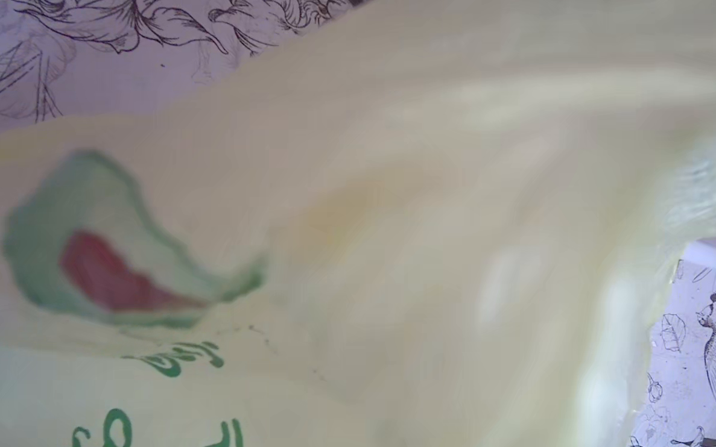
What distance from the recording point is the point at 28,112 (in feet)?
0.780

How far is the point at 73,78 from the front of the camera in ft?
0.794

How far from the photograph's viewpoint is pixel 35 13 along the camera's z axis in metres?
0.238

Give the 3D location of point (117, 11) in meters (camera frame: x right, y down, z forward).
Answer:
(-0.120, -0.100, 0.246)

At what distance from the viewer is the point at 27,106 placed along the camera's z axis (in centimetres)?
23.8

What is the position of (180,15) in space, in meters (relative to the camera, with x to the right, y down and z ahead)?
(-0.092, -0.103, 0.252)

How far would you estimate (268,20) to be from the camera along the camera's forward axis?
0.262m

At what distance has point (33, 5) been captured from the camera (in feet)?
0.780

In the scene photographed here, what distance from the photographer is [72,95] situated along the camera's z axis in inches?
9.52

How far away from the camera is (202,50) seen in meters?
0.255

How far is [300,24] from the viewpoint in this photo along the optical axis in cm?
26.6

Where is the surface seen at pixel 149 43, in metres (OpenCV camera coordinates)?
(-0.107, -0.087, 0.249)
